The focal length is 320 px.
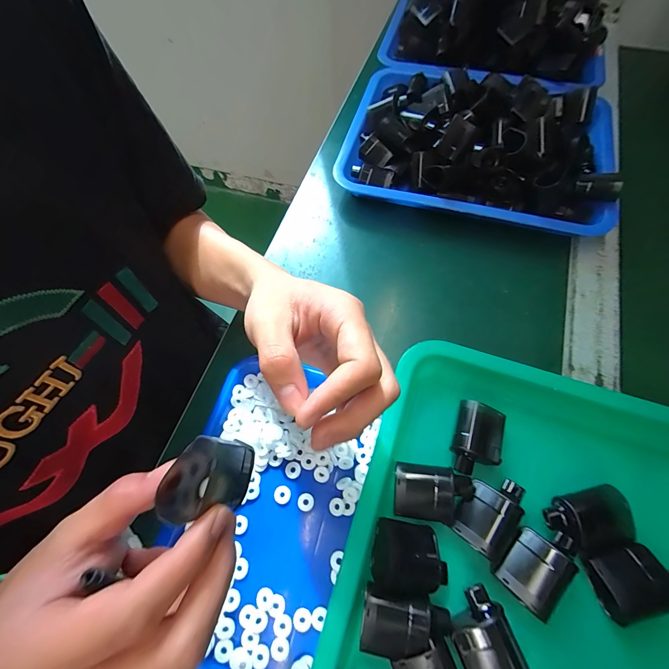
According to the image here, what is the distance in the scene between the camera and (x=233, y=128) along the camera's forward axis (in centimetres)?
125.1

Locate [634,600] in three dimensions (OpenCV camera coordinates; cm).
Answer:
(19.6, 17.4, 21.1)

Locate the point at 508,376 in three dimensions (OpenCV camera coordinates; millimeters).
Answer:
(142, 35, 264)

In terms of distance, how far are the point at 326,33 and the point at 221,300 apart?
0.947 meters

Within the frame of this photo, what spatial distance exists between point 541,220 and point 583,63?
1.009 ft

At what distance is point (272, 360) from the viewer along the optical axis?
0.159 meters

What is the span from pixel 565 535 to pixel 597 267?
0.295m

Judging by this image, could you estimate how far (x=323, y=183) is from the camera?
443 millimetres

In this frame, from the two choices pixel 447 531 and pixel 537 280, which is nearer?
pixel 447 531

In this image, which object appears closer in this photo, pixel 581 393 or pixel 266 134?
pixel 581 393

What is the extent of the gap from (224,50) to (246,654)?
4.704 feet

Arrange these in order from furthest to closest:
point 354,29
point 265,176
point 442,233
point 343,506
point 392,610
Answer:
1. point 265,176
2. point 354,29
3. point 442,233
4. point 343,506
5. point 392,610

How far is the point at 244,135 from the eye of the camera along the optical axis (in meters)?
1.259

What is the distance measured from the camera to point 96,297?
0.715 ft

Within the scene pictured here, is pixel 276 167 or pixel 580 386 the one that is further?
pixel 276 167

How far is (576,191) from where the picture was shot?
1.254 feet

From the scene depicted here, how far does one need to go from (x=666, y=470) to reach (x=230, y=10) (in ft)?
4.453

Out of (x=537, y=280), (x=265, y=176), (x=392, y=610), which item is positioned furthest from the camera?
(x=265, y=176)

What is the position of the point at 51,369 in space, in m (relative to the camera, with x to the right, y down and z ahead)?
(-0.178, 0.022, 0.203)

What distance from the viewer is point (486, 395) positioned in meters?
0.270

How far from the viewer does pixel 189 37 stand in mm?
1047

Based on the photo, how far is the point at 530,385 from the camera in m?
0.262

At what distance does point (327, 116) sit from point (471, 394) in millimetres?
1097
